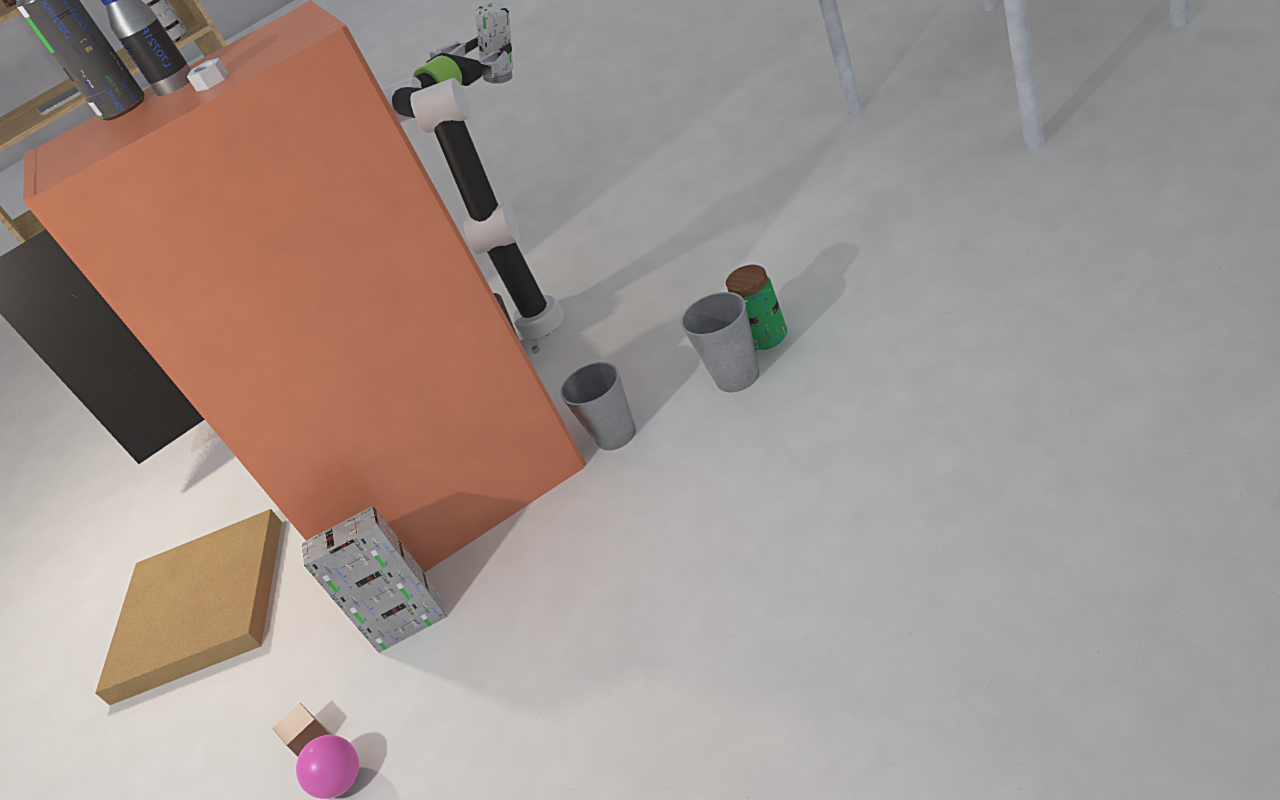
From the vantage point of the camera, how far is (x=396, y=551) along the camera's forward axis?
1.24 metres

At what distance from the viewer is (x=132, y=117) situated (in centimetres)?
108.9

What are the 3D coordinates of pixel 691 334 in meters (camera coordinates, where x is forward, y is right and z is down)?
(1.381, 0.067, -0.085)

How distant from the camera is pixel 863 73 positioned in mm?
2008

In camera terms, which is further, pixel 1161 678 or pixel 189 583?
pixel 189 583

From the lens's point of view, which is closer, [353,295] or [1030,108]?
[353,295]

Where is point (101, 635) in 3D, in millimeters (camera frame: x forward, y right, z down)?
(1546, -786, 344)

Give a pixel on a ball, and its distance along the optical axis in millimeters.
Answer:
[327,766], 1133 millimeters

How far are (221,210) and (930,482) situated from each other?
32.25 inches

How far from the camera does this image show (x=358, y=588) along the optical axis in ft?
4.11

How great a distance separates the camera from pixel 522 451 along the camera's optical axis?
138.1cm

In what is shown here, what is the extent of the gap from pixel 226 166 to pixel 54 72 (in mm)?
3382

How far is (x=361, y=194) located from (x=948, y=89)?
114.6cm

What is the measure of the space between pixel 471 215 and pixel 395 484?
48.6 cm

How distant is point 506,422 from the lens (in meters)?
1.35

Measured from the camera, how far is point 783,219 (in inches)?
67.98

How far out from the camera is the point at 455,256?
47.95 inches

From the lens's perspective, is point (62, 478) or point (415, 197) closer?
point (415, 197)
